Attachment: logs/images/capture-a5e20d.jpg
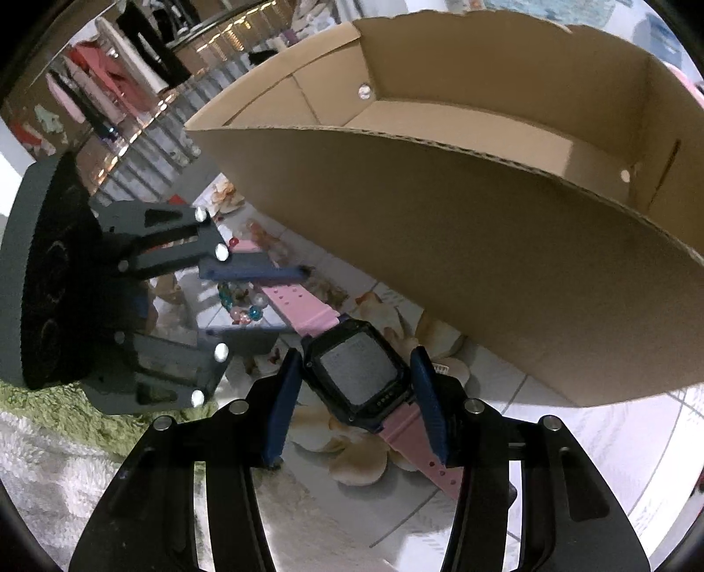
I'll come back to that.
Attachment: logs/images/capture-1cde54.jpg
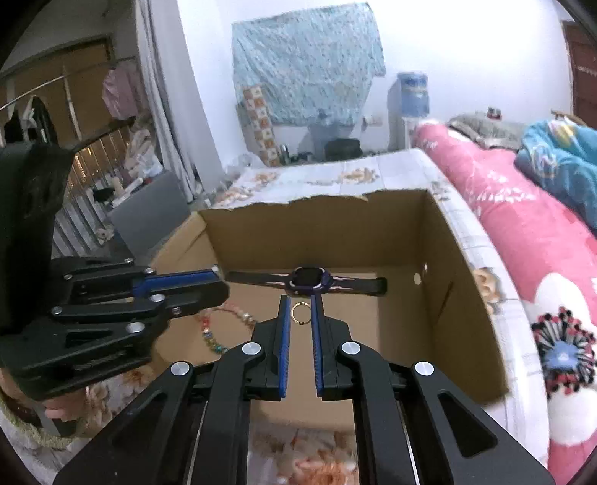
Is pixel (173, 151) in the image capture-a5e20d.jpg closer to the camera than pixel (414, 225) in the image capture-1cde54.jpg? Nope.
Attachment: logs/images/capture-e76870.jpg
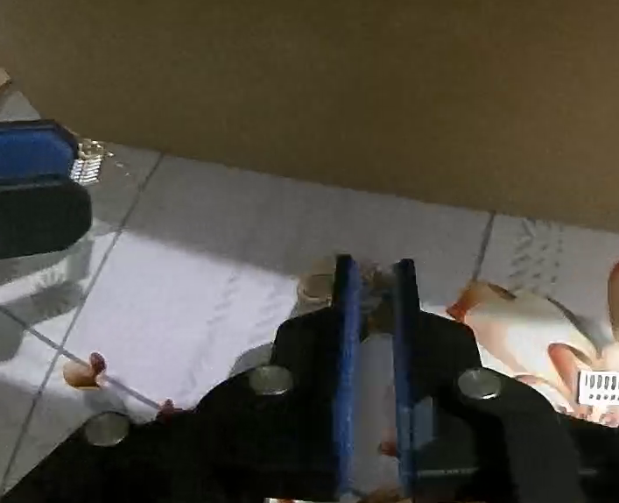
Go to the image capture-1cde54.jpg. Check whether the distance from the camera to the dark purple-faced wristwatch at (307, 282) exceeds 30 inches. Nope.
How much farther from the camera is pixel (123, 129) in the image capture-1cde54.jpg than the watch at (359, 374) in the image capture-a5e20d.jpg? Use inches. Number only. 70.5
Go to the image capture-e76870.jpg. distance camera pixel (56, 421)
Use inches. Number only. 5.7
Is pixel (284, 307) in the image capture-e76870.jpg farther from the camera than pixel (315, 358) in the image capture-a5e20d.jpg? Yep.
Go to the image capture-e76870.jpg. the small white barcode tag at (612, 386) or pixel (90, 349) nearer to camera small white barcode tag at (612, 386)
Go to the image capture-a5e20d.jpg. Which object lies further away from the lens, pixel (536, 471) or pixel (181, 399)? pixel (181, 399)
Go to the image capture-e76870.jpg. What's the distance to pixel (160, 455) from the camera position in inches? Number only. 2.8
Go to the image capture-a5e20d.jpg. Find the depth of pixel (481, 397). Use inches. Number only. 5.1
